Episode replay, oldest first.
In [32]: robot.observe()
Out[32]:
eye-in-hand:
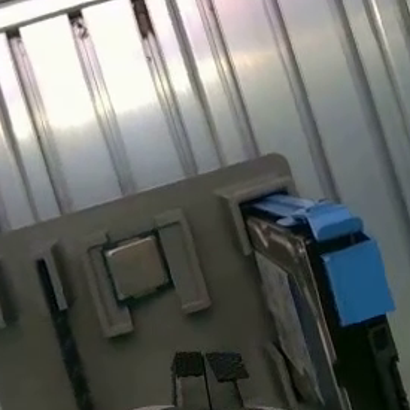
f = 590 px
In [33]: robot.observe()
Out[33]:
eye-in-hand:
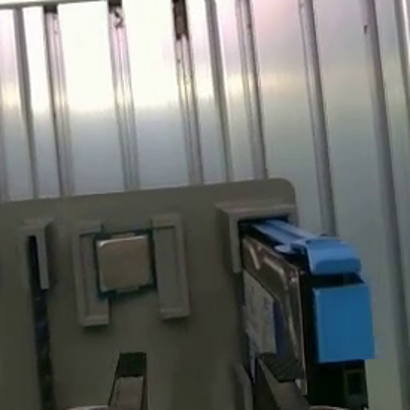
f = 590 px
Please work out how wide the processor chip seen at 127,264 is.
32 millimeters
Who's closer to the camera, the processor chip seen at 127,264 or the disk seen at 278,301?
the disk
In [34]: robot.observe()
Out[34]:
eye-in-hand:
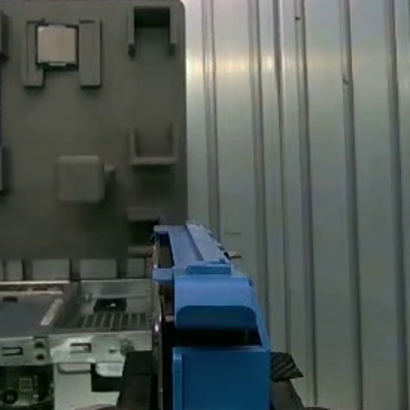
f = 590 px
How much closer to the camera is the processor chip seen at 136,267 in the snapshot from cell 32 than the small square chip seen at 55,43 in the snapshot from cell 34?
140 millimeters
